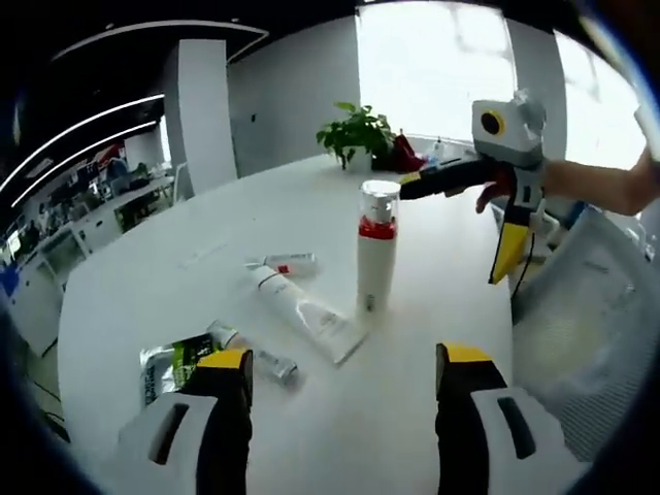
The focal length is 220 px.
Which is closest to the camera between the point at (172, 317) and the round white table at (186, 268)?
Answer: The point at (172, 317) is closer.
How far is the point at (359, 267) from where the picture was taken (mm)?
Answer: Estimated at 241 mm.
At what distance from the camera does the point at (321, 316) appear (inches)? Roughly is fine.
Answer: It's about 11 in away.
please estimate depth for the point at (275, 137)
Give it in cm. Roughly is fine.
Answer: It's roughly 285 cm from the lens.
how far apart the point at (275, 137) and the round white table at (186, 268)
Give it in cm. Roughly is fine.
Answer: Around 302 cm.
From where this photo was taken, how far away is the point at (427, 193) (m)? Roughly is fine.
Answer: The depth is 0.23 m.
